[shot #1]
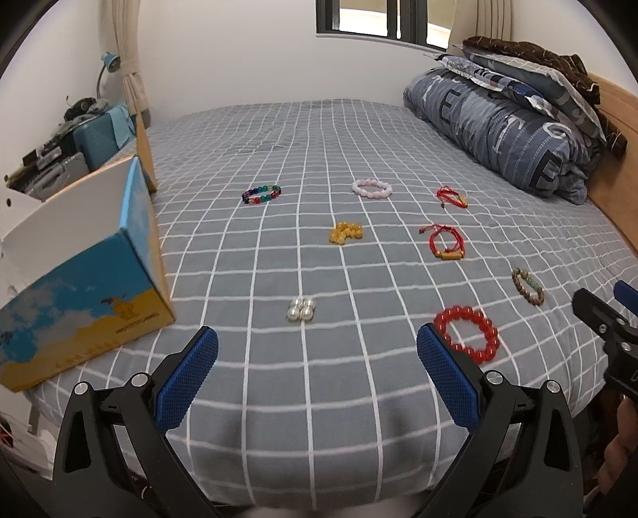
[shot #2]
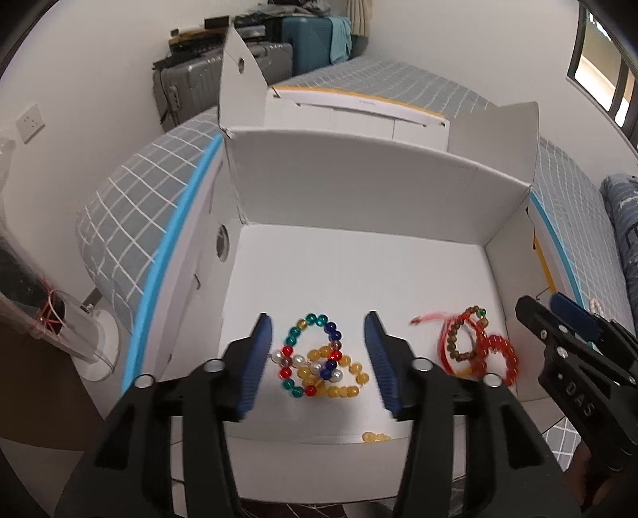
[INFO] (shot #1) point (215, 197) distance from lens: 402 millimeters.
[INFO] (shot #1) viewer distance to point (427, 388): 161 millimeters.
